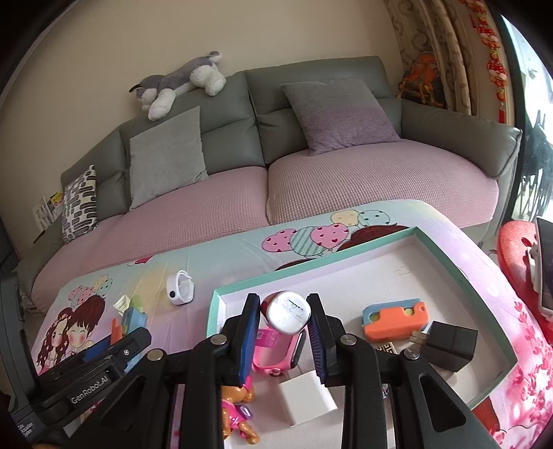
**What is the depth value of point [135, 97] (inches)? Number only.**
34.7

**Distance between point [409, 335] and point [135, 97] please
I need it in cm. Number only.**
164.3

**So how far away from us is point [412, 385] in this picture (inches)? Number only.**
2.0

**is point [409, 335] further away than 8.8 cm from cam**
yes

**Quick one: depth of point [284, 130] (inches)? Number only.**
32.6

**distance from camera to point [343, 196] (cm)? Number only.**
46.6

